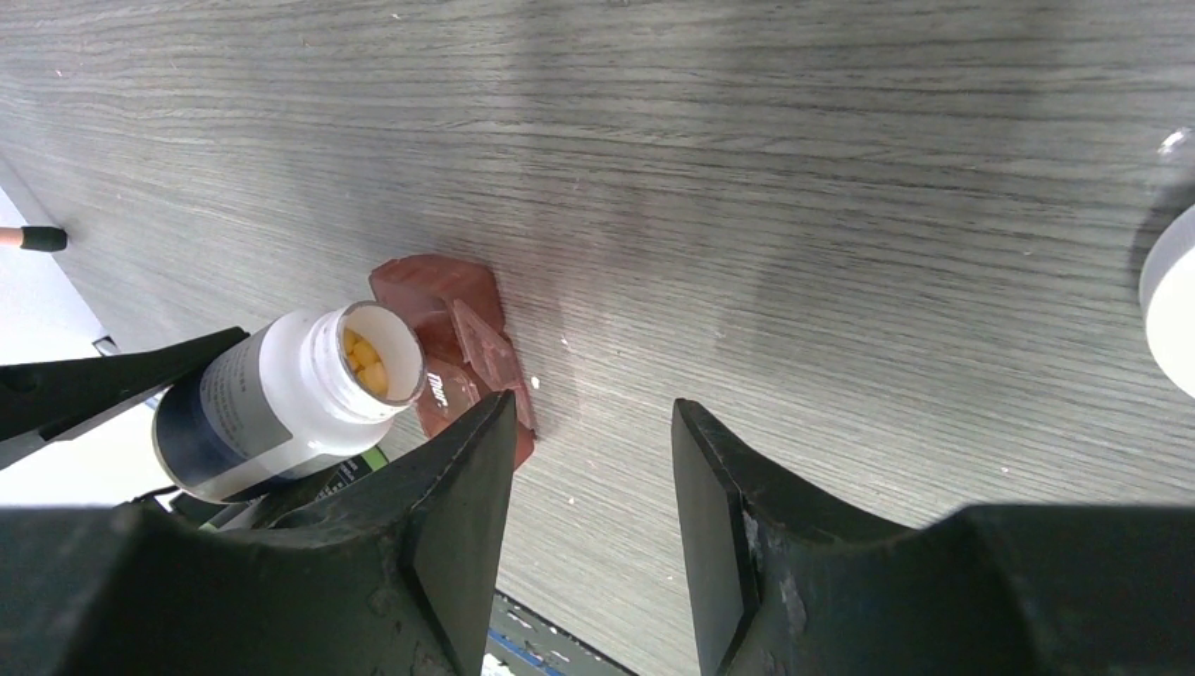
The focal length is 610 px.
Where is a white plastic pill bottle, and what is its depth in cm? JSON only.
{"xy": [262, 418], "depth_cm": 17.6}
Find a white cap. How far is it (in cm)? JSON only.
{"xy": [1167, 273], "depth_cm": 8.8}
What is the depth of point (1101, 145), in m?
0.093
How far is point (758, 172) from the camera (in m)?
0.127
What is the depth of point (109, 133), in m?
0.314
